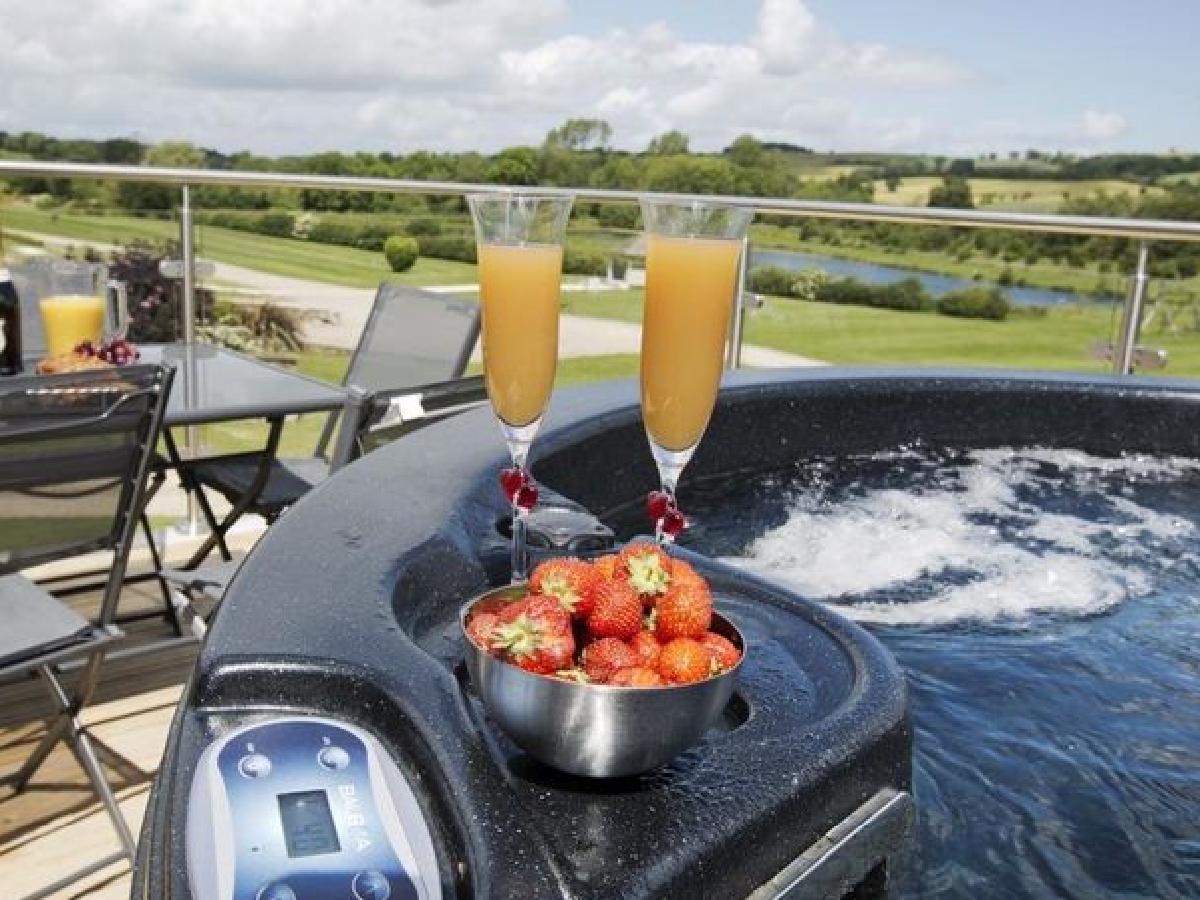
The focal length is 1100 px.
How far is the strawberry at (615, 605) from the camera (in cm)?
75.0
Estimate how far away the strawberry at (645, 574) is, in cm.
77.5
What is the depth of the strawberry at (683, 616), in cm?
75.6
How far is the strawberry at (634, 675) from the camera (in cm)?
70.7
